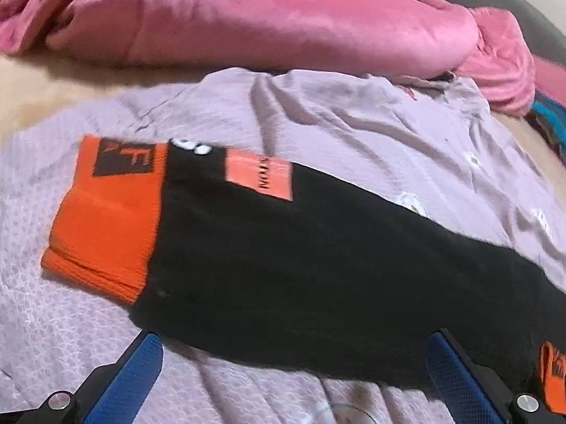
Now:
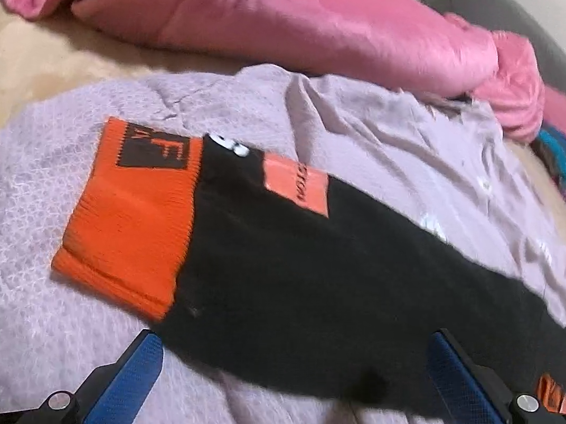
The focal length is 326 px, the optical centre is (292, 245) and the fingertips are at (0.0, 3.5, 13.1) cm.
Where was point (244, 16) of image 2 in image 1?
[202, 27]
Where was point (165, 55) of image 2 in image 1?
[137, 73]
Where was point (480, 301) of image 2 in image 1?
[468, 272]
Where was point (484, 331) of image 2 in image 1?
[471, 302]
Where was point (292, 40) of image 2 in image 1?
[253, 42]
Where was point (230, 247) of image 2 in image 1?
[195, 237]
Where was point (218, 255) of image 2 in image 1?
[186, 245]
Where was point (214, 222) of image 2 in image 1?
[181, 217]
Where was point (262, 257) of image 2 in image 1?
[226, 243]
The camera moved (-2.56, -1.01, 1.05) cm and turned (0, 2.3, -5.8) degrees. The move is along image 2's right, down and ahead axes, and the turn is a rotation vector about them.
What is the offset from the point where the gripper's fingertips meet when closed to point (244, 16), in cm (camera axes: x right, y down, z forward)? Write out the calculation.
Match in image 1: (202, 27)
Lens distortion: too large to triangulate
Depth by eye ≈ 18.8 cm
Right of the camera ≈ -3.4 cm
Down from the camera ≈ -16.3 cm
From the fingertips = (right, down, depth) - fingertips = (-3.4, -16.3, 18.8) - (0.0, 3.5, 13.1) = (-3.4, -19.8, 5.7) cm
Between the fingers? no
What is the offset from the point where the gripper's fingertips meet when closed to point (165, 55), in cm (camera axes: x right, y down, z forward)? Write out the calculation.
Match in image 1: (137, 73)
Lens distortion: too large to triangulate
Depth by eye ≈ 20.6 cm
Right of the camera ≈ -9.7 cm
Down from the camera ≈ -14.6 cm
From the fingertips = (right, down, depth) - fingertips = (-9.7, -14.6, 20.6) - (0.0, 3.5, 13.1) = (-9.7, -18.1, 7.5) cm
Between the fingers? no
